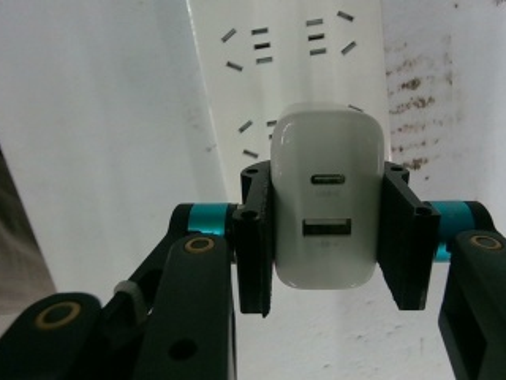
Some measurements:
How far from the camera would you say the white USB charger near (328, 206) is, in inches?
3.9
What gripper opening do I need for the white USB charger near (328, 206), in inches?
1.2
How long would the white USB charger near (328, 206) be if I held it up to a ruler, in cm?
5.5
